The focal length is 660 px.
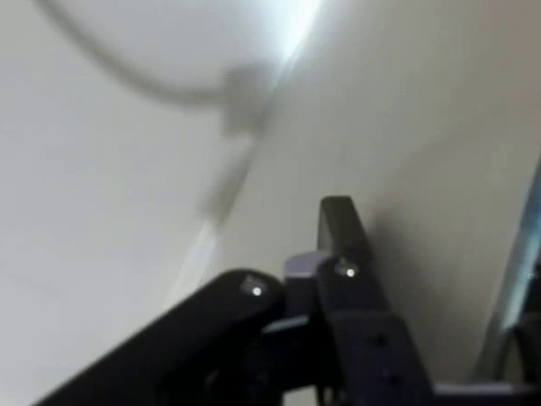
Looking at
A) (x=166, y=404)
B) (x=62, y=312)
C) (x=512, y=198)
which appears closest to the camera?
(x=166, y=404)

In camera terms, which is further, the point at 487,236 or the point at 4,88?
the point at 4,88

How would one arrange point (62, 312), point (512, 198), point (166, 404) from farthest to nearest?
point (62, 312), point (512, 198), point (166, 404)

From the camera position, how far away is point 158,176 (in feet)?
0.962

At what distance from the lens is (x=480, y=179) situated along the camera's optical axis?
0.129m

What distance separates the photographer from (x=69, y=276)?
0.277 meters

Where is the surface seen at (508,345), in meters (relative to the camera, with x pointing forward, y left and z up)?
(0.106, -0.038, -0.023)

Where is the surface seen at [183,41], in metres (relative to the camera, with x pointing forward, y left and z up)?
(0.303, 0.040, 0.075)

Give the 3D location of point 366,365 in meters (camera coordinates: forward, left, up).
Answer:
(0.094, -0.014, -0.023)

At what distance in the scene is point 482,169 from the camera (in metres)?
0.129

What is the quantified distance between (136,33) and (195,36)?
0.028 m

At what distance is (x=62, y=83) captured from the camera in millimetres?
284

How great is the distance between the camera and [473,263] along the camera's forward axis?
0.396 ft

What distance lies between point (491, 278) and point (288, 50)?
22.6 centimetres

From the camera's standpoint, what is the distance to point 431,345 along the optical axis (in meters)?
0.124

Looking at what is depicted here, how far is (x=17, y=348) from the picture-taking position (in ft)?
0.882

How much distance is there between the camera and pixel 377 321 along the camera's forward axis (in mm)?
104

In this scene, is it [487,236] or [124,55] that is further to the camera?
[124,55]

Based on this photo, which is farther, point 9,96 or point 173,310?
point 9,96

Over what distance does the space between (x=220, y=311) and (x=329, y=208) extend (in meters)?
0.056

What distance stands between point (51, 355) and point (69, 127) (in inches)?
3.77

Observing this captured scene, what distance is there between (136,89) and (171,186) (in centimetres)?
4.6

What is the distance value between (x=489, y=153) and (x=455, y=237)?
1.8 cm
